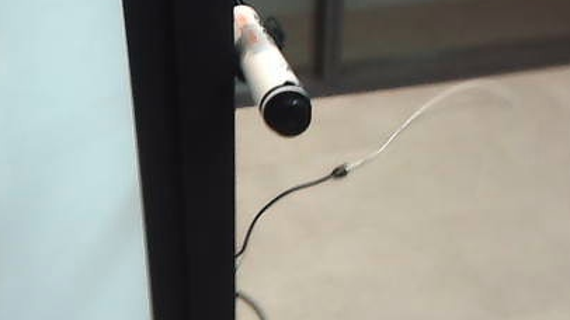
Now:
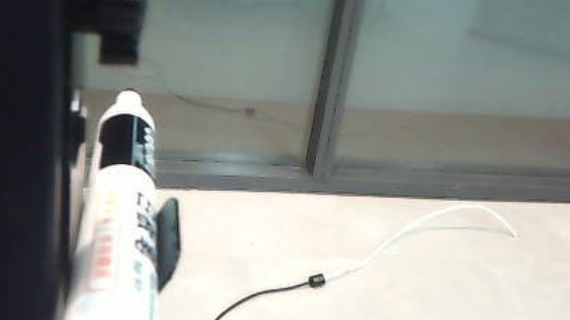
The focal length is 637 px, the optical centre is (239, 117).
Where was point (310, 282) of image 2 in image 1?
[334, 174]
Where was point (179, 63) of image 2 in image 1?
out of view
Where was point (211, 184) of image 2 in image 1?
hidden
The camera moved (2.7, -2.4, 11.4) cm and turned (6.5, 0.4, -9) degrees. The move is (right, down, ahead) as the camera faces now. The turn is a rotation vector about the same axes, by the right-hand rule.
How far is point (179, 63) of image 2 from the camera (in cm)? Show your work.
Match in image 1: out of view, so can't triangulate
Estimated depth: about 164.6 cm
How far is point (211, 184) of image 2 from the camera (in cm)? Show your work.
Match in image 1: hidden, so can't triangulate
Estimated depth: about 179.9 cm
